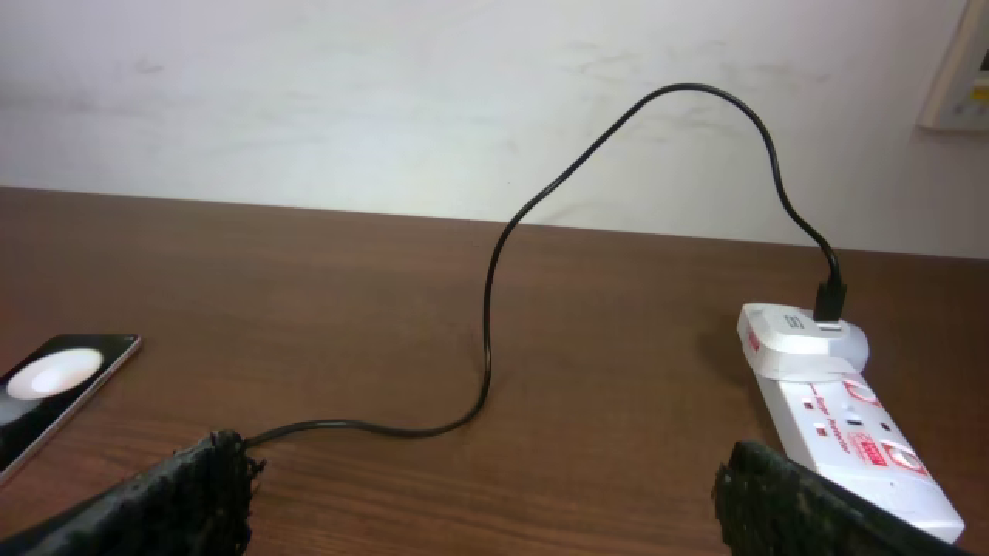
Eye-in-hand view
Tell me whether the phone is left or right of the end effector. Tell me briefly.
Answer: Easy: left.
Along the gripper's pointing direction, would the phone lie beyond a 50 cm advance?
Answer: No
